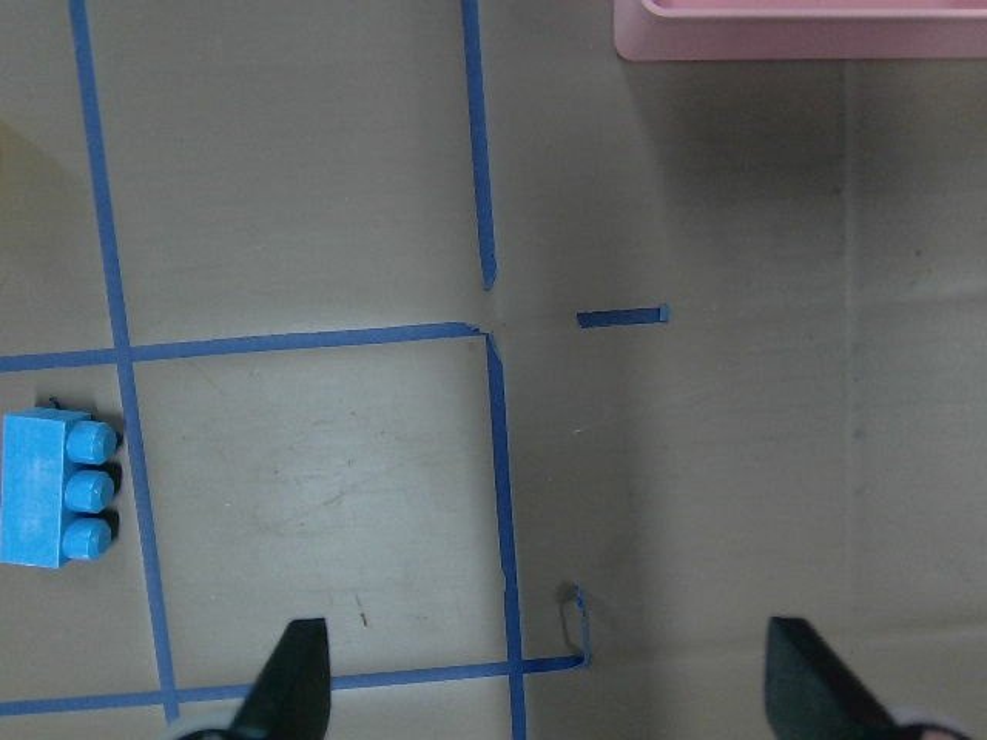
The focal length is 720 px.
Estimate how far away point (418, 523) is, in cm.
48.4
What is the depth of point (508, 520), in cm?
48.7
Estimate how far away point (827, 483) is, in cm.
49.2
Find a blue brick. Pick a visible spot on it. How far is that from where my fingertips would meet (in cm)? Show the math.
Where the fingertips would meet: pixel (553, 629), depth: about 16.0 cm
Blue brick: pixel (50, 443), depth: about 43.8 cm
Forward = object depth - fingertip depth = 43.8 - 16.0 = 27.8 cm
Right of the fingertips: about -28.7 cm
Down from the fingertips: about -1.4 cm
Distance = sqrt(forward^2 + right^2 + down^2) = sqrt(27.8^2 + (-28.7)^2 + (-1.4)^2) = 40.0 cm
